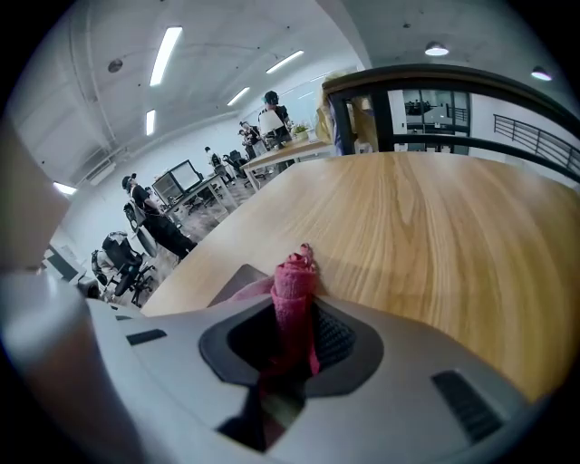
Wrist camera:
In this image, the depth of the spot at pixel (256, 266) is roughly 17.2 centimeters.
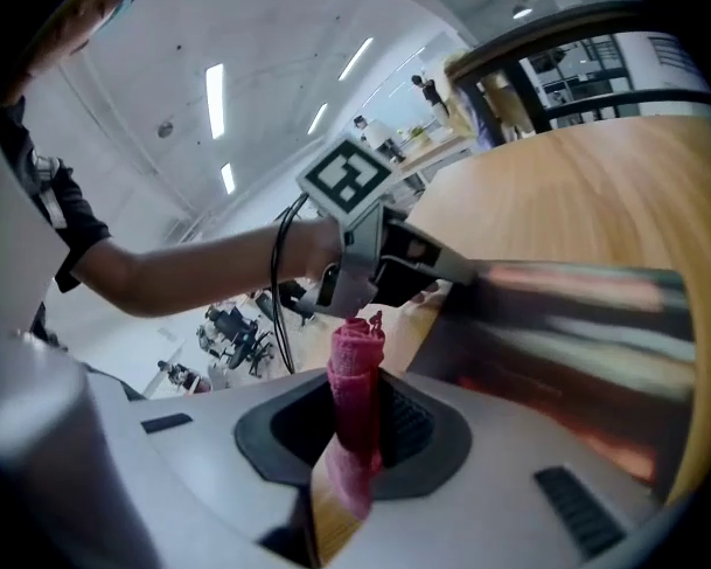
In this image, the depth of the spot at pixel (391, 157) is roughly 123.0 centimeters.
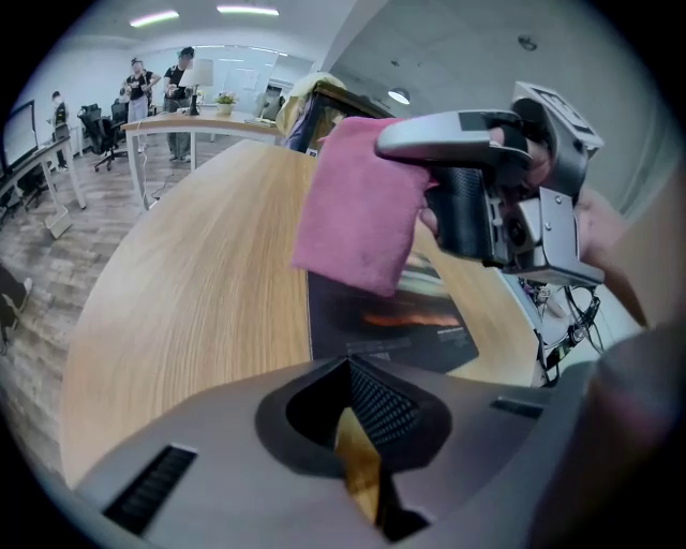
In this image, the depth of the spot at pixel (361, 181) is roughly 11.3 centimeters.
